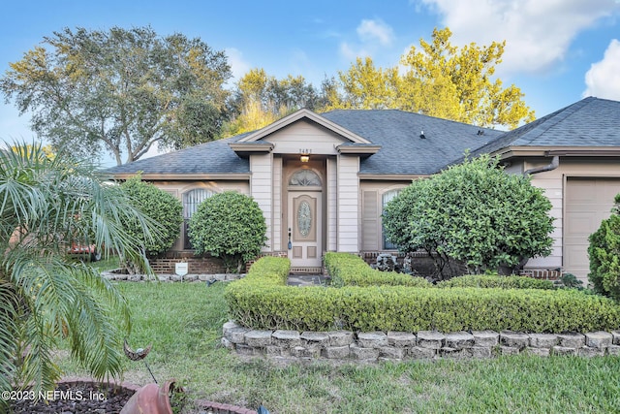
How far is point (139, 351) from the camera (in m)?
2.244
